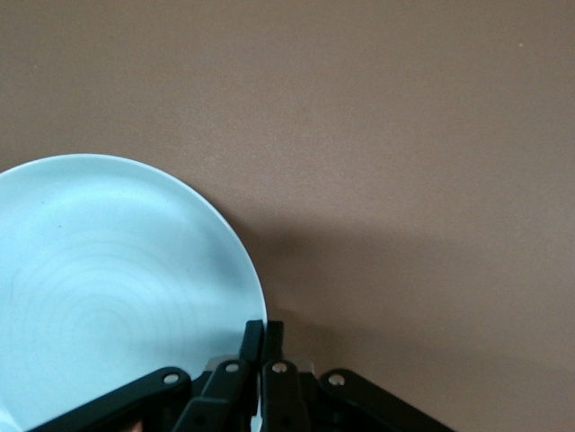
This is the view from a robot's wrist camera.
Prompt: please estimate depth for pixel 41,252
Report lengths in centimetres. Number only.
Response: 17.8

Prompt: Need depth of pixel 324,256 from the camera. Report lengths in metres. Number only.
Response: 0.189

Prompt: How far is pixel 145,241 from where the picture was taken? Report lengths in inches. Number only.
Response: 7.0

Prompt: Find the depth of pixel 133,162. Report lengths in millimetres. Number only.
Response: 167

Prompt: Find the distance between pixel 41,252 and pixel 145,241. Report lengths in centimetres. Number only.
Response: 5.4

